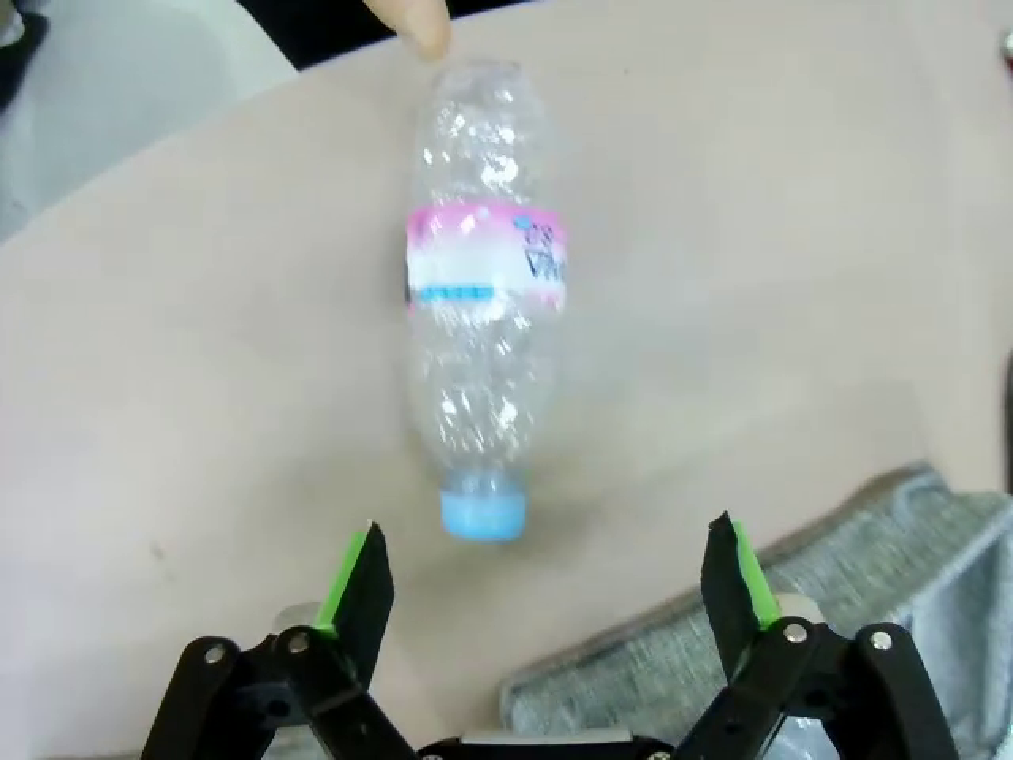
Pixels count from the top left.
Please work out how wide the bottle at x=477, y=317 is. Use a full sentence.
A gripper closing on the bottle at x=477, y=317 needs an opening of about 0.055m.
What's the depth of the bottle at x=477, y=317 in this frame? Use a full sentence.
The z-distance from the camera to the bottle at x=477, y=317 is 0.188m.
